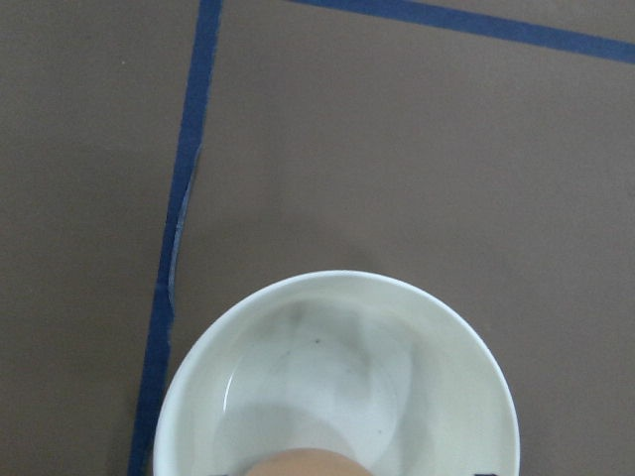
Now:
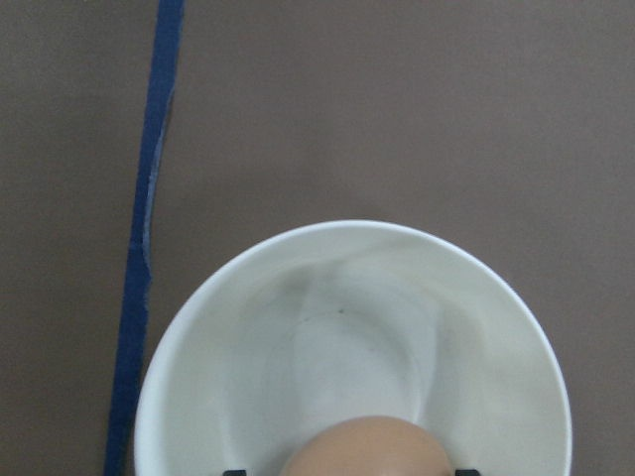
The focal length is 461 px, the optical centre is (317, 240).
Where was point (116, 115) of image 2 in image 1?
[148, 169]
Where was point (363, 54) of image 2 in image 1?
[369, 123]
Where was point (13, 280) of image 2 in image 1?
[49, 314]
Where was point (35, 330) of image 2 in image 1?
[68, 360]
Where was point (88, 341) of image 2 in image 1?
[116, 371]
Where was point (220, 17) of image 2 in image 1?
[244, 85]
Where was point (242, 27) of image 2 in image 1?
[264, 95]
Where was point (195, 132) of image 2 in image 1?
[219, 187]
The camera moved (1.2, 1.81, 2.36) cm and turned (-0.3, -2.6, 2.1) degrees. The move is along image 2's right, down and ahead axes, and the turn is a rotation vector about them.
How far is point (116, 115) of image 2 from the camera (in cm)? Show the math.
In image 1: (148, 169)
Lens distortion: small
Corrected for the turn = (148, 169) rotated by (0.3, 2.6, -2.1) degrees = (169, 173)
Shift in y = 173 − 115 = 58 px
Pixels from centre = 173 − 240 = -67 px
Depth = (focal length × move down − pixels from centre × move ahead) ÷ shift = (461 × 1.81 − (-67) × 2.36) ÷ 58 = (834.41 − (-158.12)) ÷ 58 = 992.53 ÷ 58 = 17.1 cm
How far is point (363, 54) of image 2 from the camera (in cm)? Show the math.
In image 1: (369, 123)
Lens distortion: small
Corrected for the turn = (369, 123) rotated by (0.3, 2.6, -2.1) degrees = (386, 117)
Shift in y = 117 − 54 = 63 px
Pixels from centre = 117 − 240 = -123 px
Depth = (focal length × move down − pixels from centre × move ahead) ÷ shift = (461 × 1.81 − (-123) × 2.36) ÷ 63 = (834.41 − (-290.28)) ÷ 63 = 1124.69 ÷ 63 = 17.9 cm
